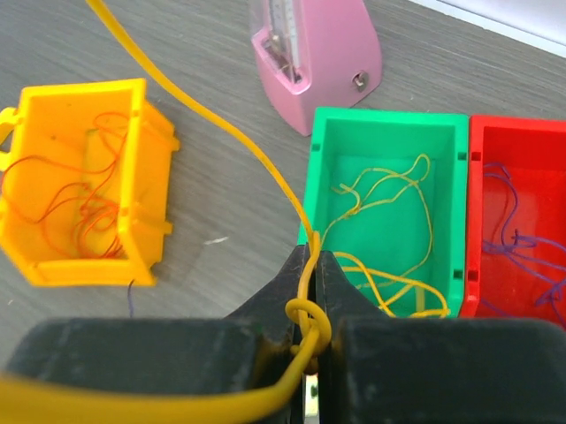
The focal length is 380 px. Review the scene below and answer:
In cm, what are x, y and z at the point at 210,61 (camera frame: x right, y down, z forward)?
(-8.0, -16.9, 43.6)

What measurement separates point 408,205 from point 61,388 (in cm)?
34.5

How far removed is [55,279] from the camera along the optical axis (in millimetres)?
369

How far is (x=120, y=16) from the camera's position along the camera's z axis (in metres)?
0.48

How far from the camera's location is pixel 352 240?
1.157ft

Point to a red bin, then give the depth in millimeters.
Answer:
(562, 185), 323 millimeters

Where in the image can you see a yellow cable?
(200, 110)

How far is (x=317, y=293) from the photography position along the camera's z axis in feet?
0.32

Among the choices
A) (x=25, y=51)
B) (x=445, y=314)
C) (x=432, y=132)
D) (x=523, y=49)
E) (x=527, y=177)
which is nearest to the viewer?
(x=445, y=314)

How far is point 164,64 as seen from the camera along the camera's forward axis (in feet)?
1.47

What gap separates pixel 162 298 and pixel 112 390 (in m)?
0.37

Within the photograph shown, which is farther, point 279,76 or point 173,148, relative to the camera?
point 173,148

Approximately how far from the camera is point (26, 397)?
32 mm

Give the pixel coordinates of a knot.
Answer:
(309, 318)

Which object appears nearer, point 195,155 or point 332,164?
point 332,164

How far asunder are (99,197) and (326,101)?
0.26 m

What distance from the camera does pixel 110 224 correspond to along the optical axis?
0.41m

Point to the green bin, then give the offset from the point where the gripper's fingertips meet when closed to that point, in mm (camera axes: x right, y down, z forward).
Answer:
[383, 141], offset (77, -79, 179)

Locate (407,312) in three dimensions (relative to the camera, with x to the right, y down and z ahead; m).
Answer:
(0.110, 0.089, 0.328)

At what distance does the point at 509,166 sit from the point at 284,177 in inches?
8.43

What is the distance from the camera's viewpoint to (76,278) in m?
0.36
